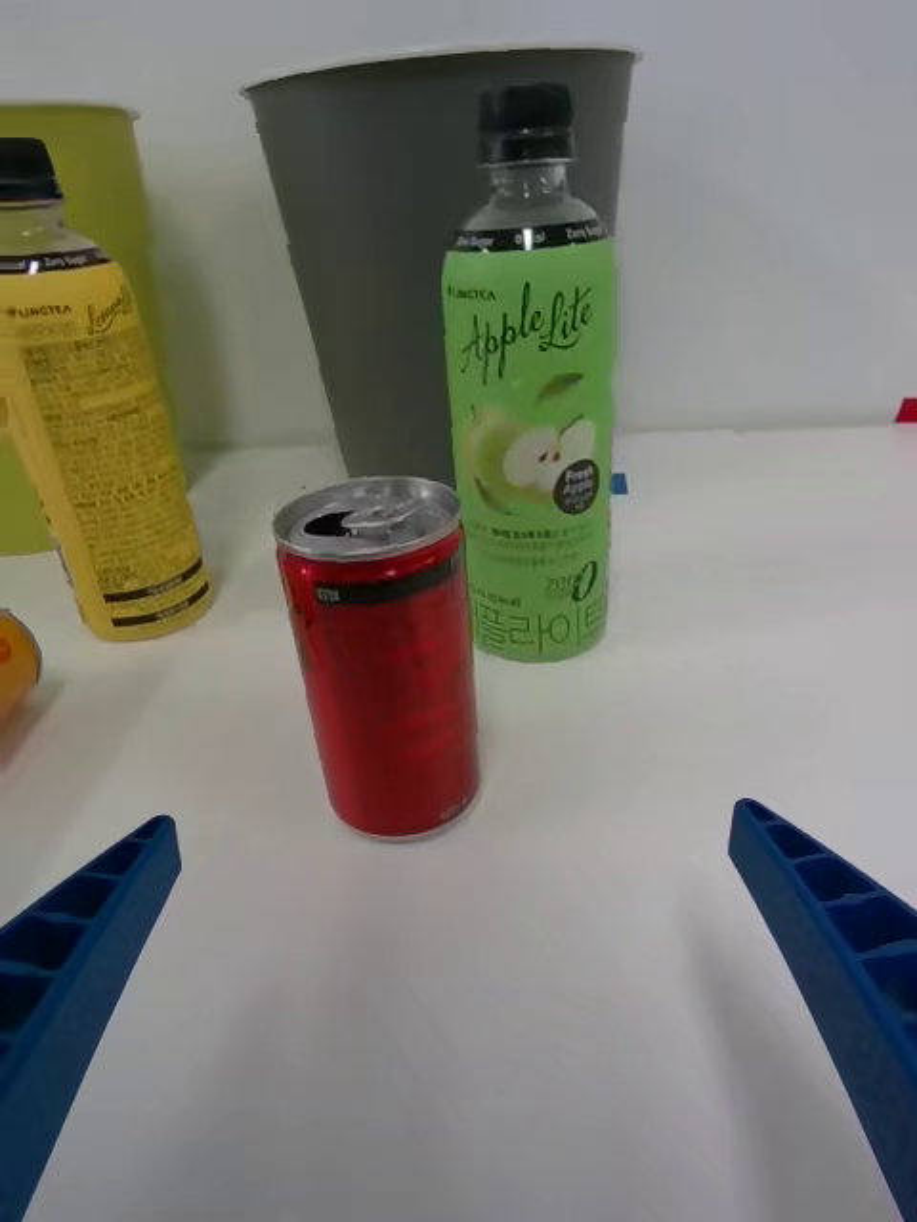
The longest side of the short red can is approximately eleven centimetres.
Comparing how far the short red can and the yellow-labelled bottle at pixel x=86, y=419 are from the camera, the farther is the yellow-labelled bottle.
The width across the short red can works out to five centimetres.
